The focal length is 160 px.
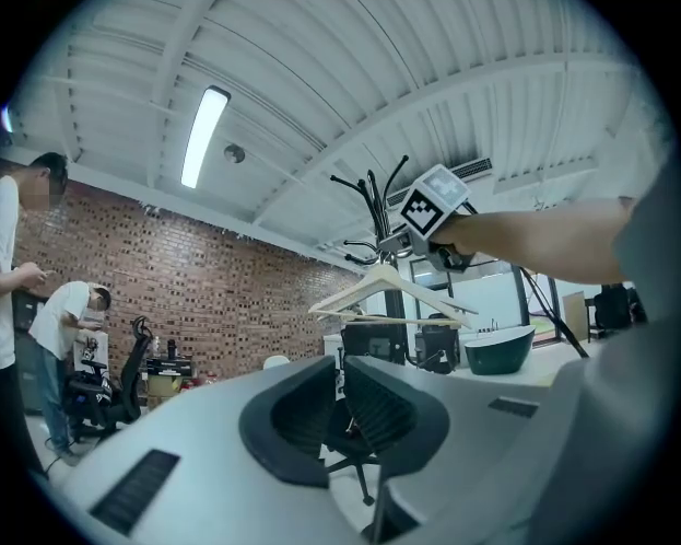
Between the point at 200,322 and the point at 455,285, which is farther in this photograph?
the point at 455,285

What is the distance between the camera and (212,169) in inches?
78.51

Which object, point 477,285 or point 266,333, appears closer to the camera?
point 266,333

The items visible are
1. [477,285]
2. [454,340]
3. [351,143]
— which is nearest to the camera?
[351,143]

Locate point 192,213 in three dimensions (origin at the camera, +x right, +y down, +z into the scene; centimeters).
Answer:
(-253.6, -99.6, 217.1)

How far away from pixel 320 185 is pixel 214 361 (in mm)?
3435

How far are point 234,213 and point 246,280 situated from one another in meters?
1.518

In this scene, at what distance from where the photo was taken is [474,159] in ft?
6.870

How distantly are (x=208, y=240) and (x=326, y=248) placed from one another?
309.0cm

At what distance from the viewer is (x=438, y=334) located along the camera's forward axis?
9.207 ft

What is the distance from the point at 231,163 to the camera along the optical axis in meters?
1.993

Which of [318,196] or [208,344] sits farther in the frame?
[318,196]

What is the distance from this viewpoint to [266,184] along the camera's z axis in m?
2.554

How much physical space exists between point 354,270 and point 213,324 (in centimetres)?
476.7

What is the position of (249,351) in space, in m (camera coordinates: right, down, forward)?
(-1.560, 1.377, 2.484)

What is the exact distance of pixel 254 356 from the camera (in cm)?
252.9

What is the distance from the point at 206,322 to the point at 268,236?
6.890ft

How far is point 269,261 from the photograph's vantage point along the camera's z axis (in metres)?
3.309

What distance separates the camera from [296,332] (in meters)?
3.399

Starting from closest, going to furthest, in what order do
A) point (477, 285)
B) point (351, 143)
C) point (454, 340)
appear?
1. point (351, 143)
2. point (454, 340)
3. point (477, 285)

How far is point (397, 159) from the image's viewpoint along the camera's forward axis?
2.310 meters

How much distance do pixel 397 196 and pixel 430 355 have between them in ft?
10.112

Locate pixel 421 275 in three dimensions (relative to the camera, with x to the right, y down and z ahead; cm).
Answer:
(303.3, 10.9, 582.6)
